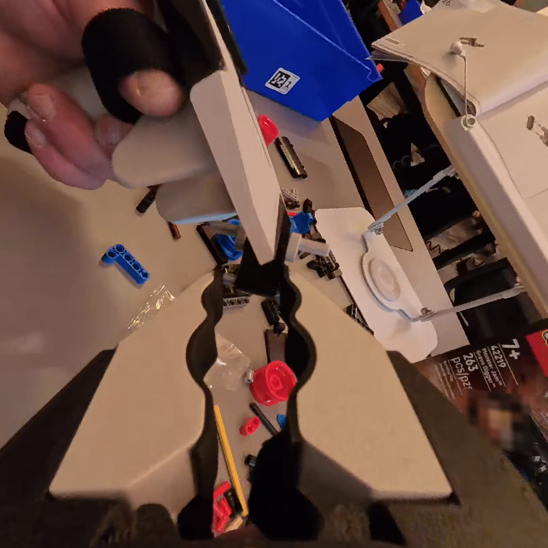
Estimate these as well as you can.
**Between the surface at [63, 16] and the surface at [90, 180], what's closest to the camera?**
the surface at [63, 16]

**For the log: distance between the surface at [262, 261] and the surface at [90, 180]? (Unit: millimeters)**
118 millimetres

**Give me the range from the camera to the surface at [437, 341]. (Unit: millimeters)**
555 millimetres

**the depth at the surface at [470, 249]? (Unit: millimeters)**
2017 millimetres

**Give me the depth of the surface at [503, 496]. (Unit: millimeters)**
61 millimetres

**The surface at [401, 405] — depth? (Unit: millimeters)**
78 millimetres

